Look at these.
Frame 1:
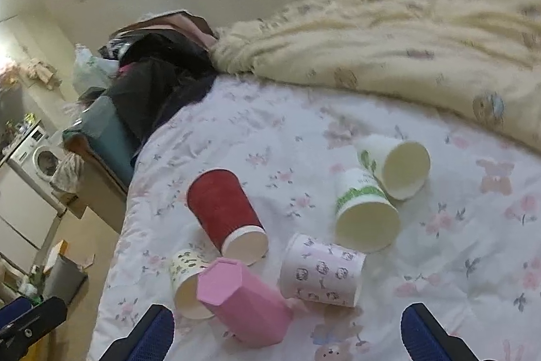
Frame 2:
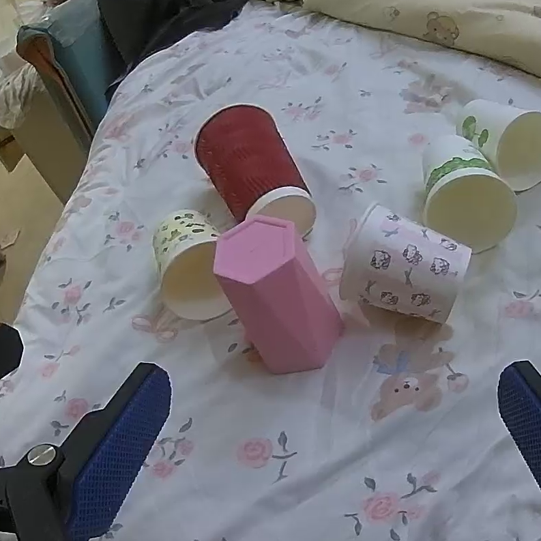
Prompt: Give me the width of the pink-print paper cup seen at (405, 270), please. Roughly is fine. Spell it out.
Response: seventy-four millimetres

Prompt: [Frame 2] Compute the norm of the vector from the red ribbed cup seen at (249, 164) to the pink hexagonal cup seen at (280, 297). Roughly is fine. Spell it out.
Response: one hundred fifty-four millimetres

